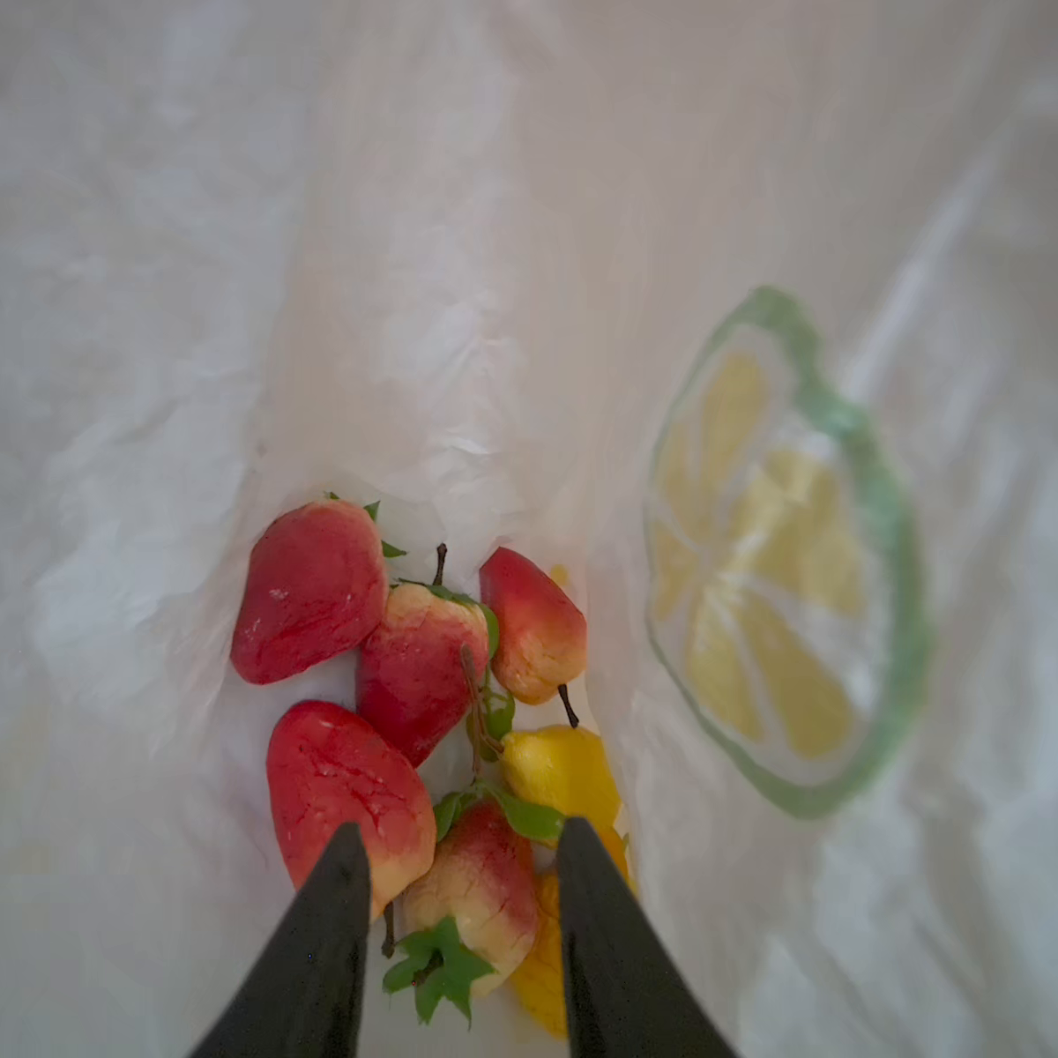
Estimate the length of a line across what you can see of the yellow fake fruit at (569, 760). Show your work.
Real size ≈ 3.6 cm
Opposite edges: (548, 806), (585, 729)
Apparent size = √((585 - 548)² + (806 - 729)²) = 85 px
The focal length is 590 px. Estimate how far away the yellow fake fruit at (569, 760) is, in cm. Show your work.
Depth = focal length · real size / apparent size = 590 · 3.6 / 85 = 25.0 cm
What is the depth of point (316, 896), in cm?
7.5
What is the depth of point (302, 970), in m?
0.064
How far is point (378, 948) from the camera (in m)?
0.233
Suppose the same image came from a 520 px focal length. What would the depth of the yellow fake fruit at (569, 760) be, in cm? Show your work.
Depth = focal length · real size / apparent size = 520 · 3.6 / 85 = 22.0 cm
